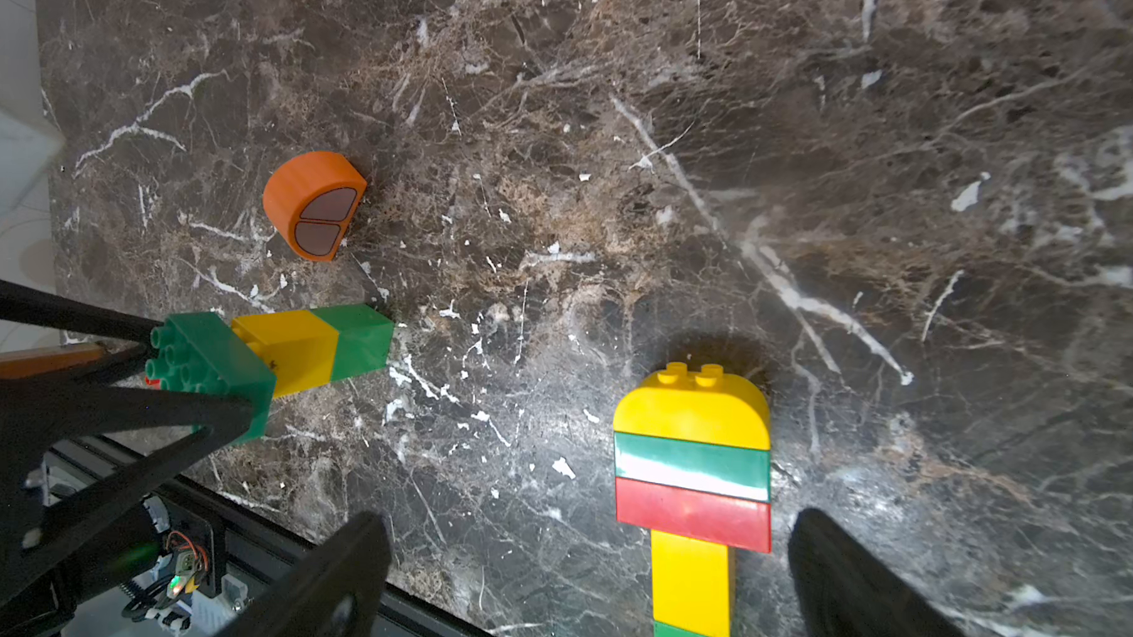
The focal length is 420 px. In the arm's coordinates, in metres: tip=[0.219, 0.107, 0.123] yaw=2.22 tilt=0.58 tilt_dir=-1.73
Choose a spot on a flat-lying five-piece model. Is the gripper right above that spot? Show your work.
Flat-lying five-piece model: at (693, 472)
Spot straight below the gripper: (677, 414)
Error right in the image ≈ 0.006 m
Error up in the image ≈ -0.021 m
Image right, in the arm's axes = (cos(yaw), sin(yaw)) = (cos(2.22), sin(2.22)) = (-0.605, 0.797)
Image up, in the arm's axes = (-sin(yaw), cos(yaw)) = (-0.797, -0.605)
Move = error right × image right + error up × image up = 0.006 × (-0.605, 0.797) + (-0.021) × (-0.797, -0.605) = (0.013, 0.017) m
Goal = tip + move = (0.219, 0.107) + (0.013, 0.017) = (0.232, 0.124) m
Distance to move = √(0.013² + 0.017²) = 0.021 m
Lined up (within 0.02 m)? 0.021 ≥ 0.02, so no
